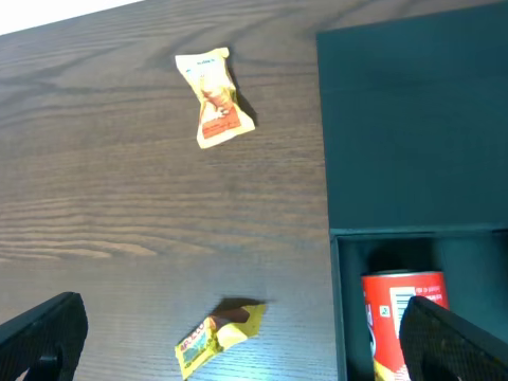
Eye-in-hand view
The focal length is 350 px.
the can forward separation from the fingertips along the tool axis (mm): 143
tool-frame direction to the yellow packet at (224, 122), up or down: down
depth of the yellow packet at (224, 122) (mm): 382
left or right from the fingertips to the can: right
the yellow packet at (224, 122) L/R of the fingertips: left
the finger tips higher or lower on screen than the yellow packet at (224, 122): lower
